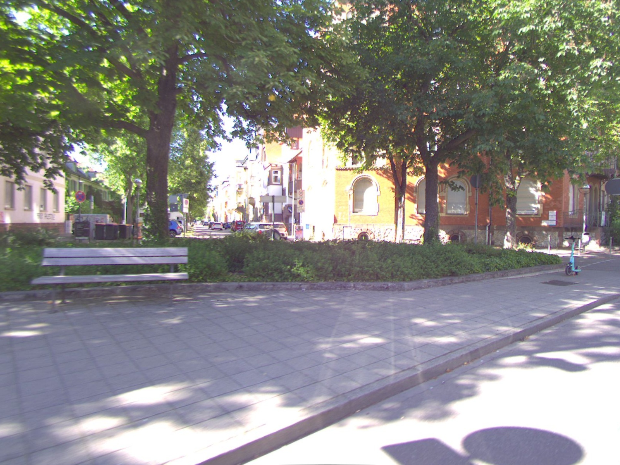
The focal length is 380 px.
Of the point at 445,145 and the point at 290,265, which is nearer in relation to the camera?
the point at 290,265

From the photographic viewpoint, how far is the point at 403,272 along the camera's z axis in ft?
26.5

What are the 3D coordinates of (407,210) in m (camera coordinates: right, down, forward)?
(6.94, -1.52, 27.11)

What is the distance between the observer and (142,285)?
22.4 ft

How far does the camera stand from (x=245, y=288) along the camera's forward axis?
729 cm

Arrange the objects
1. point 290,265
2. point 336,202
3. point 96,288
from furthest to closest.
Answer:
point 336,202 → point 290,265 → point 96,288

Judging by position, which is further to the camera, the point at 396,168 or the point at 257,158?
the point at 257,158

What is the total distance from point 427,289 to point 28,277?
706 cm

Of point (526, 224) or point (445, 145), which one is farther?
point (526, 224)

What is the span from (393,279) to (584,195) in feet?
84.2

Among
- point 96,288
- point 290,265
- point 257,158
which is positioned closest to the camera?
point 96,288

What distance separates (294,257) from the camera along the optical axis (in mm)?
8115

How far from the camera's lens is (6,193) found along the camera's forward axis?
23485 mm

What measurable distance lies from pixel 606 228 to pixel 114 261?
2771 centimetres

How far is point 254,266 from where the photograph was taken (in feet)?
25.8

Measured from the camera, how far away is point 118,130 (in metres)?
11.0

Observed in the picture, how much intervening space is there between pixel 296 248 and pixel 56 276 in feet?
15.3

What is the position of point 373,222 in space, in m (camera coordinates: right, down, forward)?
(4.55, -0.71, 27.13)

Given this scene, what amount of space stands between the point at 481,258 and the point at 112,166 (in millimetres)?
37894

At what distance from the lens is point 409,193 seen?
27050mm

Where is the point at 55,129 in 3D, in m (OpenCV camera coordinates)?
(-11.69, -4.57, 18.31)

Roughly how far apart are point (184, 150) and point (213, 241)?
32.0 meters

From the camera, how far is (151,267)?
7123 mm
